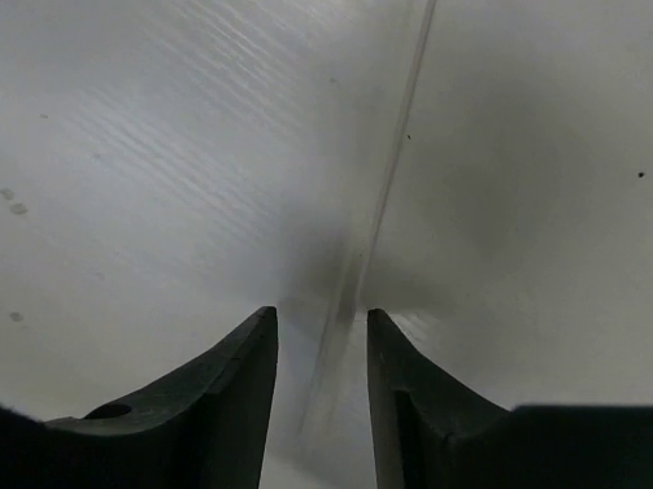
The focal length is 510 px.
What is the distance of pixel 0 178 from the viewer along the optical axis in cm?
15.0

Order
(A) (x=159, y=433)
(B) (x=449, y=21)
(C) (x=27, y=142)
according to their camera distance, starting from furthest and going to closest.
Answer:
1. (C) (x=27, y=142)
2. (B) (x=449, y=21)
3. (A) (x=159, y=433)

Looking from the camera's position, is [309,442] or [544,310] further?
[309,442]

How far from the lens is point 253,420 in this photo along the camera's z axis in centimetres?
11.5

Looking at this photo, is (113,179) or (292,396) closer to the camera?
(113,179)

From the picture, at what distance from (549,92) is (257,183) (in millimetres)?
80

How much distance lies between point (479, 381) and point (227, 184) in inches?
3.91

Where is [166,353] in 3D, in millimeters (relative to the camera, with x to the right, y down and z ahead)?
(-52, 36, 168)

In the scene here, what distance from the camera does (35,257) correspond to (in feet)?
0.521

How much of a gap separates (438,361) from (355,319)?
0.030m

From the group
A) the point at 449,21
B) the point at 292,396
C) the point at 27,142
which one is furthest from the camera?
the point at 292,396

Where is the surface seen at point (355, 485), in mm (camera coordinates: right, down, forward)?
(10, 88, 182)

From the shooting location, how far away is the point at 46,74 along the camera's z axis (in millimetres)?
138

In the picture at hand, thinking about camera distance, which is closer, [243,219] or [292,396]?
[243,219]

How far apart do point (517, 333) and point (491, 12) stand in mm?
91

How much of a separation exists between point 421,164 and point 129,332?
0.107 m

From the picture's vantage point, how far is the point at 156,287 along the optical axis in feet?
0.521

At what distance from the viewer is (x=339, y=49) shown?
0.420 feet

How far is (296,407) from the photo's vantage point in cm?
17.1

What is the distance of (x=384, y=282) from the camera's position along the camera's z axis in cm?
15.1

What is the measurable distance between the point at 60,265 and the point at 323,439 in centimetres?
10.3

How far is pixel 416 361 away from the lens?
0.329ft

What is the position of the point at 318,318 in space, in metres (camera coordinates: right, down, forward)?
(-0.002, 0.023, 0.157)
